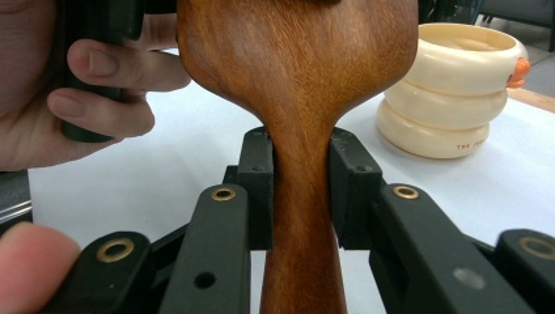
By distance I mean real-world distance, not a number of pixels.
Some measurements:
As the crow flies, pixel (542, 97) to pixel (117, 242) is 0.534 metres.
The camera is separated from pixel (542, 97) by 0.393 metres.
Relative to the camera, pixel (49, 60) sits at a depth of 0.137 metres.
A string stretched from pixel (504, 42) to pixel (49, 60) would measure 0.316 metres.
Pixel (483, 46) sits 0.248 metres from the camera.
